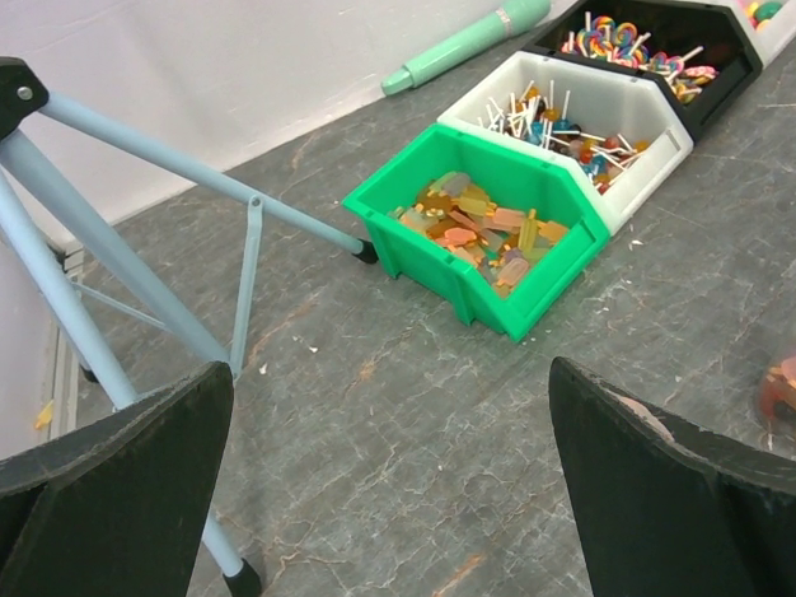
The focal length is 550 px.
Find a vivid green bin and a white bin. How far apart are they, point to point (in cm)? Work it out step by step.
Vivid green bin: pixel (527, 185), depth ≈ 44.9 cm
White bin: pixel (621, 106), depth ≈ 47.6 cm
Difference in the image plane ≈ 11.6 cm
Depth difference = 47.6 - 44.9 = 2.7 cm
Straight-line distance = sqrt(difference in the image plane^2 + depth difference^2) = sqrt(11.6^2 + 2.7^2) = 11.9 cm
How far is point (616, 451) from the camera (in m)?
0.103
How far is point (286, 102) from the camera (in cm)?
68.4
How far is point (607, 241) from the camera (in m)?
0.427
